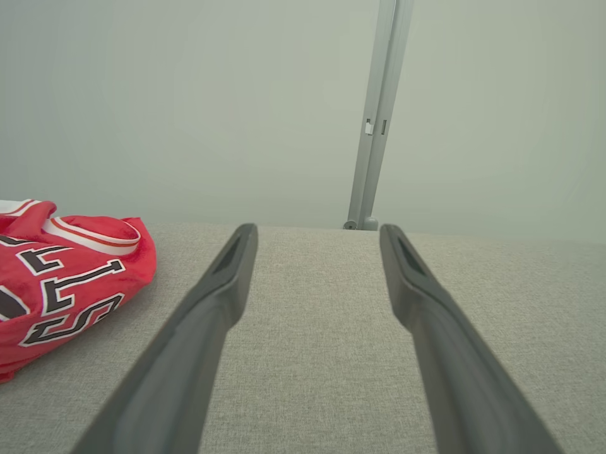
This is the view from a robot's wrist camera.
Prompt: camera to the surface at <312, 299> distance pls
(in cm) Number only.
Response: 32.9

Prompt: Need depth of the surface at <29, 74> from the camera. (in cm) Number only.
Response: 62.5

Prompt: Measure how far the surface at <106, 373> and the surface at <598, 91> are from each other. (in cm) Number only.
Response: 109.1

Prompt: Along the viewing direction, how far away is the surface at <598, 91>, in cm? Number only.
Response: 70.5

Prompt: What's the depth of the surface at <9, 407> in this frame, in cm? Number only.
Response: 21.4

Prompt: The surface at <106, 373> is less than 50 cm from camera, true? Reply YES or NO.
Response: YES

